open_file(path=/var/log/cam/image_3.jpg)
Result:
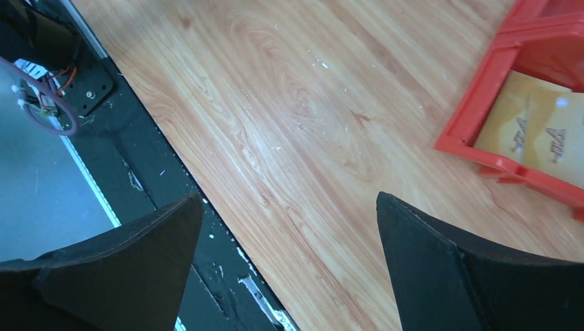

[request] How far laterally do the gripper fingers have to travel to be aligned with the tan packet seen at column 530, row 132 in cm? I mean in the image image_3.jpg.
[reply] right by 23.6 cm
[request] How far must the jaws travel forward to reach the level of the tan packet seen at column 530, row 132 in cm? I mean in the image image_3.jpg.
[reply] 12.0 cm
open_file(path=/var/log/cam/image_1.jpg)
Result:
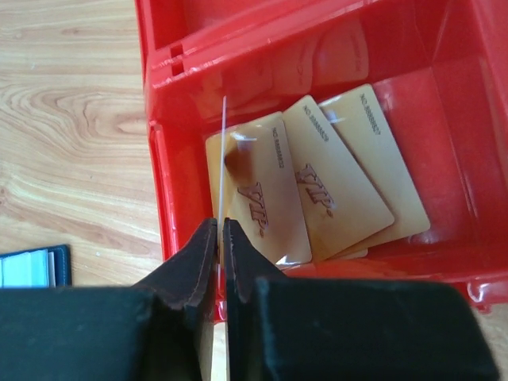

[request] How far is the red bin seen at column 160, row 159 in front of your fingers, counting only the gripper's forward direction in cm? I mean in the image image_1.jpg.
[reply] 6.0 cm
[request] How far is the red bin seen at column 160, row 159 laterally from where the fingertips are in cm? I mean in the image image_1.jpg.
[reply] left by 2.9 cm
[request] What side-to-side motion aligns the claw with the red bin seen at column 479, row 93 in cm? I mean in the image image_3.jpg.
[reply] right by 17.8 cm
